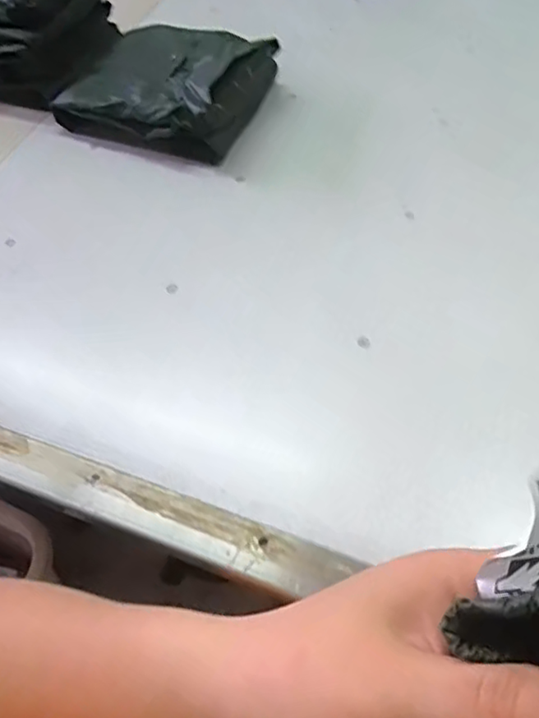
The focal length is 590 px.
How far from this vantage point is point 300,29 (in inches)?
40.46

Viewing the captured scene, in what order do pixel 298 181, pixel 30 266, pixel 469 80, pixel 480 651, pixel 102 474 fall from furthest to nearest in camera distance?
1. pixel 469 80
2. pixel 298 181
3. pixel 30 266
4. pixel 102 474
5. pixel 480 651

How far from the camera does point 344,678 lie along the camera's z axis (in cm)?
15.8

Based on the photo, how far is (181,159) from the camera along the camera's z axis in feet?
2.769

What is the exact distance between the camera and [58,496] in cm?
58.3

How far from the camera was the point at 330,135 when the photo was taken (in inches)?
34.87

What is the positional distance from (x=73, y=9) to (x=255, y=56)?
333 mm

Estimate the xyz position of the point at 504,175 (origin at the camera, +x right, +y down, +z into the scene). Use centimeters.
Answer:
(32.6, -25.5, 81.5)

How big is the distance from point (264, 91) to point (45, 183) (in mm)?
370

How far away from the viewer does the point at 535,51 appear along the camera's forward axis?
3.204 feet

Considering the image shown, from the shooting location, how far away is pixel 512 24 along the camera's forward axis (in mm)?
1029

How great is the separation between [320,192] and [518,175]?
0.898ft

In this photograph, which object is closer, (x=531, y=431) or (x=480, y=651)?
(x=480, y=651)

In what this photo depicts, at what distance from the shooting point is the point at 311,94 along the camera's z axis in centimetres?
92.9

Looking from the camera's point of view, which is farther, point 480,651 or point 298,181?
point 298,181

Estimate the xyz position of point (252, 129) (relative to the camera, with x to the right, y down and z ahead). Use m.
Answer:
(-0.026, -0.349, 0.890)

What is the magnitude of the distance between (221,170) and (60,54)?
377mm

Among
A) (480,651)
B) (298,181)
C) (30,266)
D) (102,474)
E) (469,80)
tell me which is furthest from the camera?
(469,80)

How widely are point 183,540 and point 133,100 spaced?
0.633m

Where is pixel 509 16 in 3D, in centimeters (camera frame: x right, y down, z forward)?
(42.8, -61.1, 104.1)

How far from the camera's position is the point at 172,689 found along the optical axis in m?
0.194

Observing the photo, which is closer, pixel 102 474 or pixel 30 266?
pixel 102 474

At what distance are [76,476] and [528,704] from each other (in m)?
0.518
